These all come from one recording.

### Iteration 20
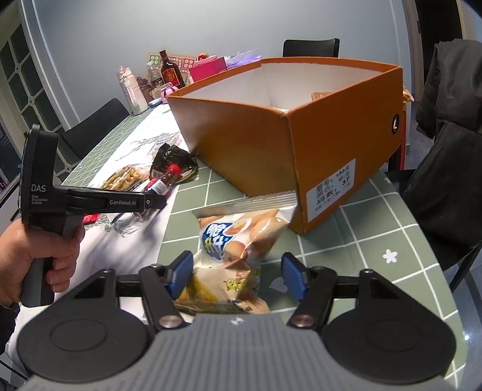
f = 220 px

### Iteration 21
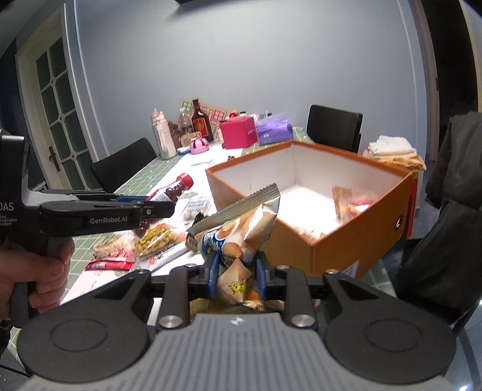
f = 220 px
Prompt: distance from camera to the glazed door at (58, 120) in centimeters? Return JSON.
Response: {"value_cm": 136.0}

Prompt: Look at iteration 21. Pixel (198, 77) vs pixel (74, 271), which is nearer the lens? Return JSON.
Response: {"value": "pixel (74, 271)"}

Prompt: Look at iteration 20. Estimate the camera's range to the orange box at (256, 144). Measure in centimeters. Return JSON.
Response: {"value_cm": 17.7}

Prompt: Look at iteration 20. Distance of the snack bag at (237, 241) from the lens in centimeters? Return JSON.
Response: {"value_cm": 13.0}

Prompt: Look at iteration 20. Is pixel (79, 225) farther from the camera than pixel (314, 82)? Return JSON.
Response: {"value": false}

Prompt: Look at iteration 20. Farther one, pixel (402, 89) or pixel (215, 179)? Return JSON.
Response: {"value": "pixel (215, 179)"}

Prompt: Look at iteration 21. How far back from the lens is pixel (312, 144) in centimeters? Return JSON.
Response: {"value_cm": 42.9}

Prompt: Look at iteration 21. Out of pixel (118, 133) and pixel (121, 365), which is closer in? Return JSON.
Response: {"value": "pixel (121, 365)"}

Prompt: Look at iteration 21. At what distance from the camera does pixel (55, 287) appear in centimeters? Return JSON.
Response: {"value_cm": 14.7}

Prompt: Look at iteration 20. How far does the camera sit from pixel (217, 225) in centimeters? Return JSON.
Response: {"value_cm": 15.1}

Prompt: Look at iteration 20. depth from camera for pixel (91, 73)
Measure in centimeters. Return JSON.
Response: {"value_cm": 96.1}

